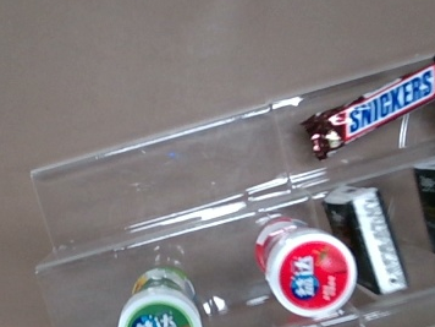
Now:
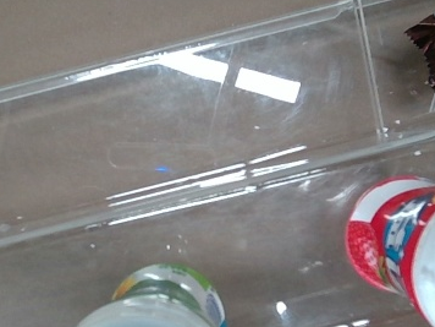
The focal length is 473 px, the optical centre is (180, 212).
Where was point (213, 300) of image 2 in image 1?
[188, 284]
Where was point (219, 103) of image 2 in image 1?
[190, 168]
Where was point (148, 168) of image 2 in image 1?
[148, 208]
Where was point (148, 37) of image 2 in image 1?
[146, 128]
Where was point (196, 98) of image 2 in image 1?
[176, 165]
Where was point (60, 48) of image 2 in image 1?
[92, 136]
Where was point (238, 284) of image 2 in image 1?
[206, 279]
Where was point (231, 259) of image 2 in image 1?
[201, 263]
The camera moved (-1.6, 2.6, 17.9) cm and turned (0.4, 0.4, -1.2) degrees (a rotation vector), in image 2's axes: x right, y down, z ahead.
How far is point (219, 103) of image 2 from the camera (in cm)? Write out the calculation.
In image 1: (190, 168)
Lens distortion: small
Without the rotation = (190, 168) rotated by (-0.4, -0.4, 1.2) degrees = (188, 172)
Disparity in y = 172 - 103 = 69 px
Pixels from centre = 172 - 212 = -40 px
Depth = (focal length × move down - pixels from centre × move ahead) / disparity = (473 × 2.6 - (-40) × 17.9) / 69 = (1229.8 - (-716)) / 69 = 1945.8 / 69 = 28.2 cm
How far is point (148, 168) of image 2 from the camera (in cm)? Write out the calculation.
In image 1: (148, 208)
Lens distortion: small
Without the rotation = (148, 208) rotated by (-0.4, -0.4, 1.2) degrees = (145, 211)
Disparity in y = 211 - 168 = 43 px
Pixels from centre = 211 - 212 = -1 px
Depth = (focal length × move down - pixels from centre × move ahead) / disparity = (473 × 2.6 - (-1) × 17.9) / 43 = (1229.8 - (-17.9)) / 43 = 1247.7 / 43 = 29.0 cm
